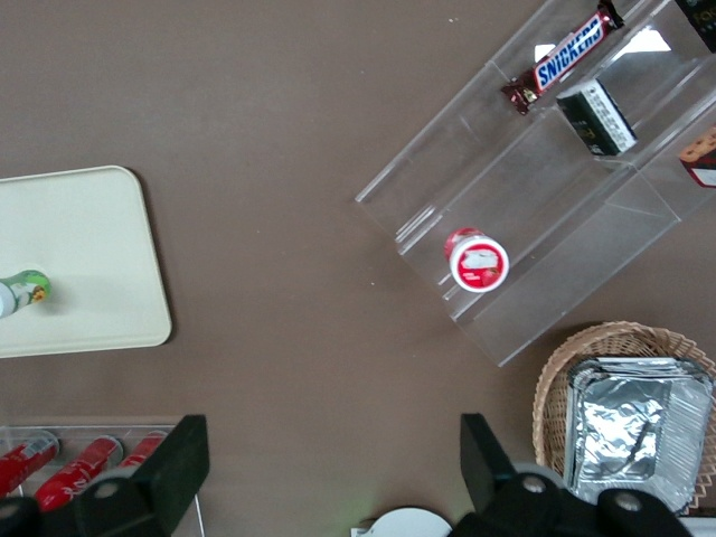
Is the point at 563,424 farther from the camera than the point at 179,413, or is it the other way around? the point at 179,413
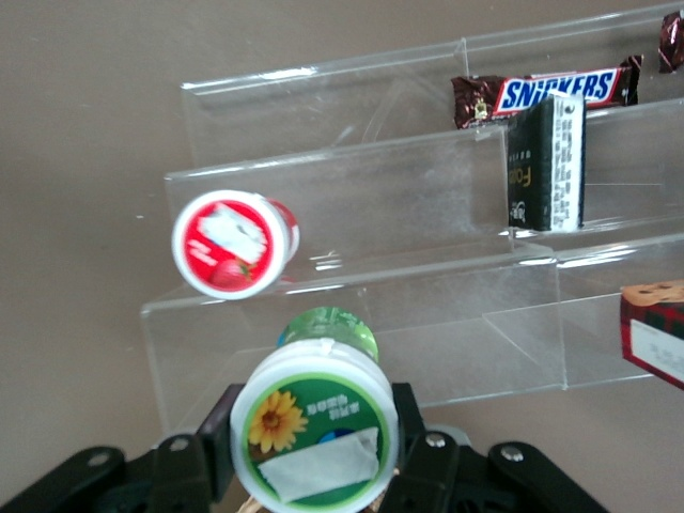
Is the point at 440,271 farther from the camera than the point at 126,345, or is it the other way around? the point at 126,345
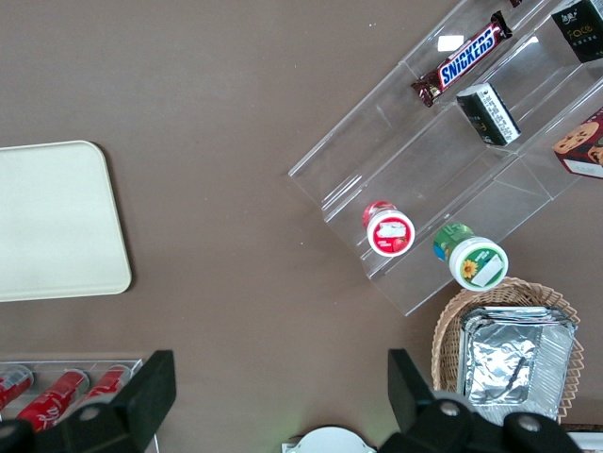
Is the point at 227,380 farther from the camera than the point at 523,385, or is it the other way around? the point at 227,380
